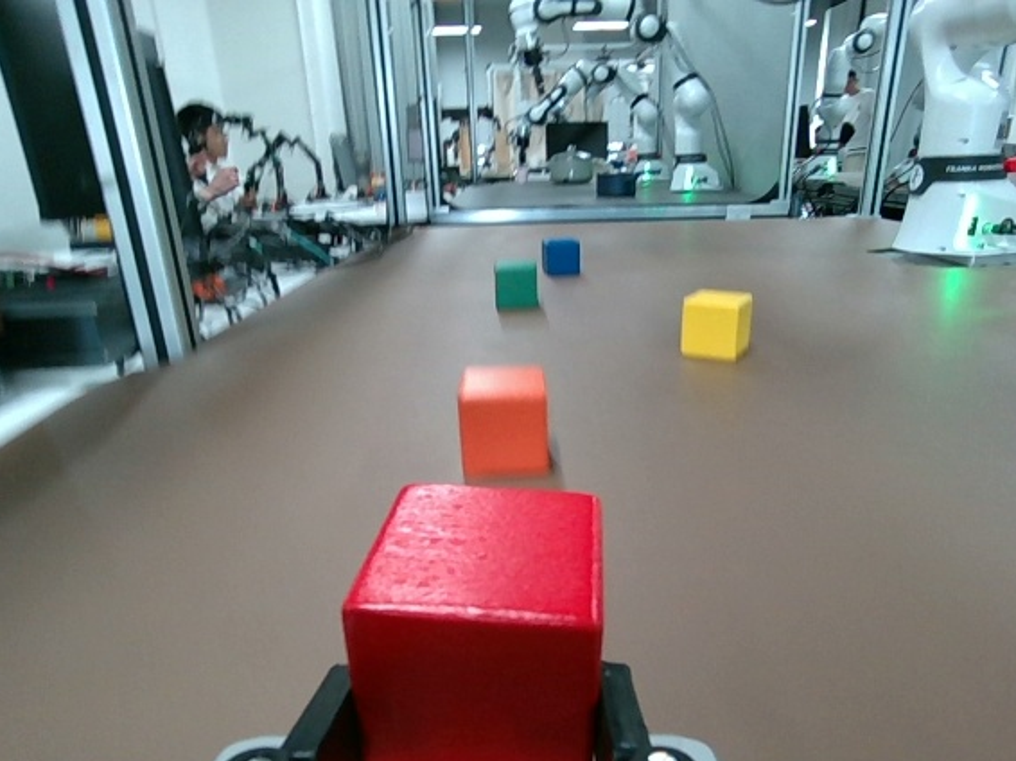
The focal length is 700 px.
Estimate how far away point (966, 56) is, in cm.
100.6
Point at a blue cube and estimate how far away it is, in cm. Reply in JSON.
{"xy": [560, 252], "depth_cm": 103.0}
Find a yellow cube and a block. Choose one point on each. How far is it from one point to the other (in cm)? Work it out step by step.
Yellow cube: pixel (717, 314), depth: about 58.7 cm
Block: pixel (472, 609), depth: about 12.7 cm
Gap in the image plane: about 22.1 cm
Depth gap = 58.7 - 12.7 = 46.0 cm
Straight-line distance = sqrt(gap in the image plane^2 + depth gap^2) = sqrt(22.1^2 + 46.0^2) = 51.0 cm
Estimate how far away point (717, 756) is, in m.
0.211
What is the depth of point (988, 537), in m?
0.323
